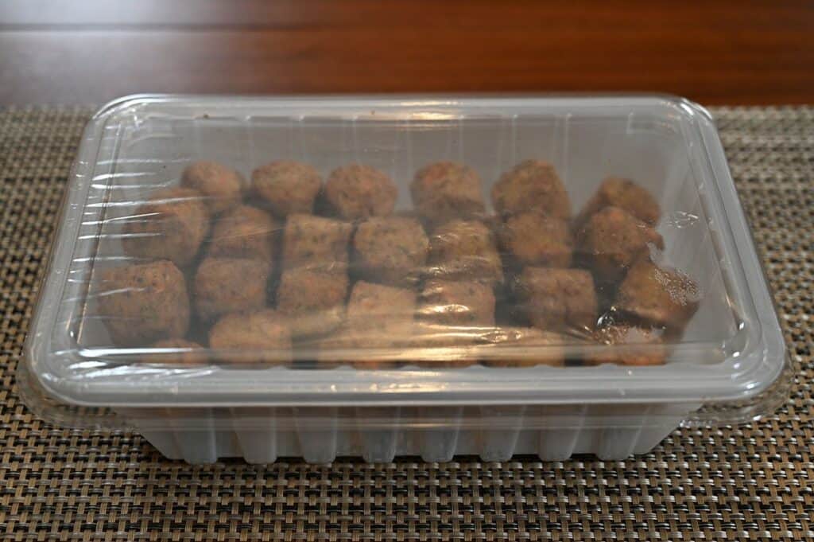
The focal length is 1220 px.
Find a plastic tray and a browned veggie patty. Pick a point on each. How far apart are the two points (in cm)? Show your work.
Plastic tray: at (412, 392), depth ≈ 35.4 cm
Browned veggie patty: at (143, 302), depth ≈ 37.3 cm
Gap in the image plane ≈ 8.6 cm
Depth gap = 37.3 - 35.4 = 1.9 cm
Straight-line distance = sqrt(gap in the image plane^2 + depth gap^2) = sqrt(8.6^2 + 1.9^2) = 8.8 cm
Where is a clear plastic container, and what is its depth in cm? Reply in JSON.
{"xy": [405, 278], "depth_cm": 38.4}
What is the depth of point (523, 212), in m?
0.404
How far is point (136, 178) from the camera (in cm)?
41.4
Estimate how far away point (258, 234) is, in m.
0.397
